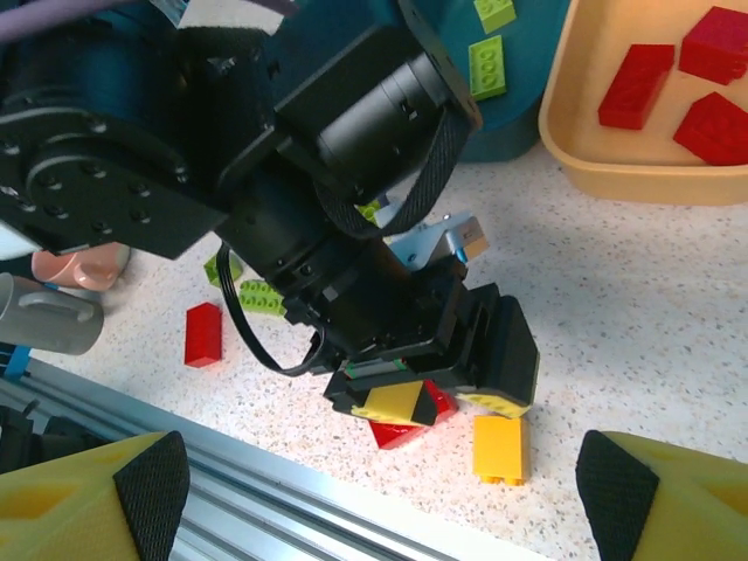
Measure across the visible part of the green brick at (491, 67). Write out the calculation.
Actual span ~ 3.2 cm
Edges: (470, 69), (503, 67)
Span in the image = sqrt((503 - 470)**2 + (69 - 67)**2) = 33 px
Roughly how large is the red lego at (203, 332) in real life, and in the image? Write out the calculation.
Actual span ~ 6.7 cm
Edges: (203, 304), (203, 366)
Span in the image = 366 - 304 = 62 px
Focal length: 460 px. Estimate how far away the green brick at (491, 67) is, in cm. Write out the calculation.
Distance from the camera = focal length * actual span / span in the image = 460 * 3.2 / 33 = 44.6 cm
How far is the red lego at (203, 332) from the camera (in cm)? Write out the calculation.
Distance from the camera = focal length * actual span / span in the image = 460 * 6.7 / 62 = 49.7 cm
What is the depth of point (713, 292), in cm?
29.8
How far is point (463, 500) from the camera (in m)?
0.326
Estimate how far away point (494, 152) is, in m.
0.385
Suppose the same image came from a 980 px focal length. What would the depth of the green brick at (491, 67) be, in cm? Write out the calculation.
Distance from the camera = focal length * actual span / span in the image = 980 * 3.2 / 33 = 95.0 cm
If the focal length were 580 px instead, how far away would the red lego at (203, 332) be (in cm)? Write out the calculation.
Distance from the camera = focal length * actual span / span in the image = 580 * 6.7 / 62 = 62.7 cm
